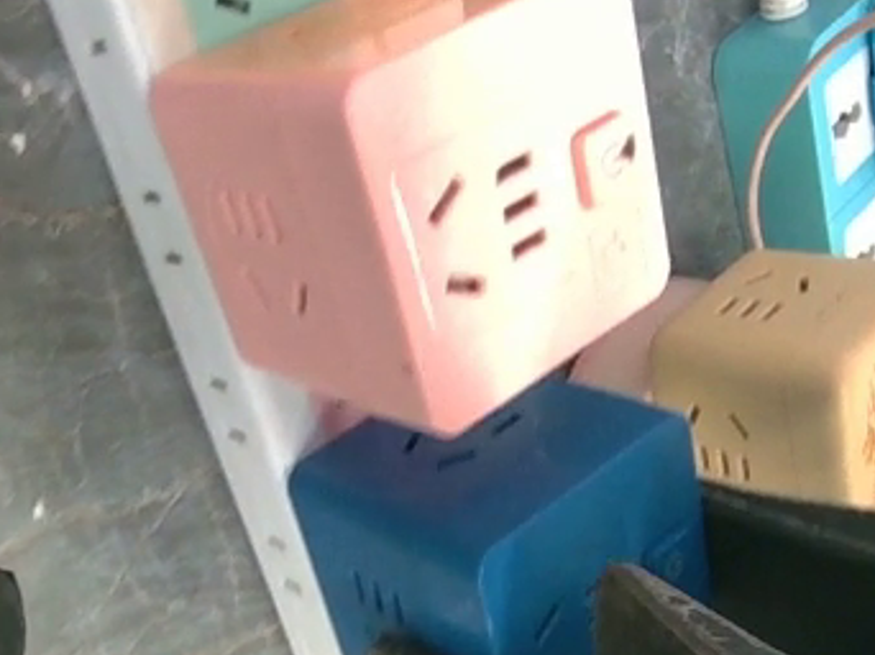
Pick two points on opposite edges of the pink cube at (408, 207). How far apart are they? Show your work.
Real size ≈ 7.9 cm
Endpoints: (213, 277), (647, 123)
Size in the image = sqrt((647 - 213)^2 + (277 - 123)^2) = 461 px
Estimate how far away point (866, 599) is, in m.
0.206
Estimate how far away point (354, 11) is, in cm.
18.7
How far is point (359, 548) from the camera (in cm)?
22.0
